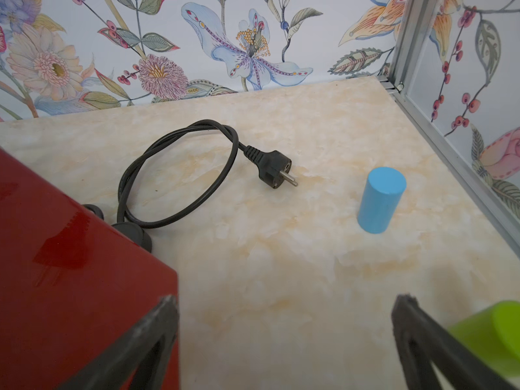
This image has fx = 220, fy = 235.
> Am I, at my fingertips, closer than 2.4 in to the blue cylinder located at x=382, y=199?
no
> What is the current distance between the fingertips and the green cylinder located at x=513, y=337? Use a full sentence.
From the fingertips, the distance to the green cylinder located at x=513, y=337 comes to 4.6 in.
